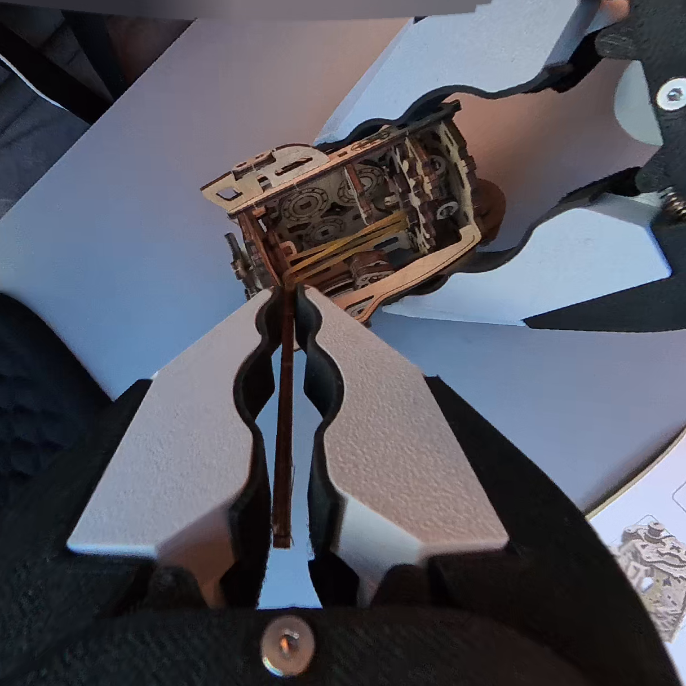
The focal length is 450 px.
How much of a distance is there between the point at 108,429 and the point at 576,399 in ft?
0.669

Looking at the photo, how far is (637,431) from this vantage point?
220 millimetres

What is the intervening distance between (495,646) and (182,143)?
0.779 ft

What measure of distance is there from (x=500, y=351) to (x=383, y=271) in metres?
0.084

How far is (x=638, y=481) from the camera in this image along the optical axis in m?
0.215

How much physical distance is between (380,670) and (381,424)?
41 millimetres

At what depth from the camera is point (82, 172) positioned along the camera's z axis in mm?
222

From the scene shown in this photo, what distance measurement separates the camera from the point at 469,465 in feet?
0.261

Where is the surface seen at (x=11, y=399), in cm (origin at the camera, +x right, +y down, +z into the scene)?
(-16.1, 2.7, 20.5)

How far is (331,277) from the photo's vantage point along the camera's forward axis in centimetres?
17.0

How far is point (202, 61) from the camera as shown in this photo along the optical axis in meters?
0.220

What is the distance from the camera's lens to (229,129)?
22.0 cm

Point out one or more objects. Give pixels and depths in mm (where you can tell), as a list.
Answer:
- thin dark wooden strip [283, 433]: 104 mm
- yellow rubber band [345, 242]

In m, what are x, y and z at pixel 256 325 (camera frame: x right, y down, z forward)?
(-0.022, -0.005, 0.111)

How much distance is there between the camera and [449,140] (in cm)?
14.8
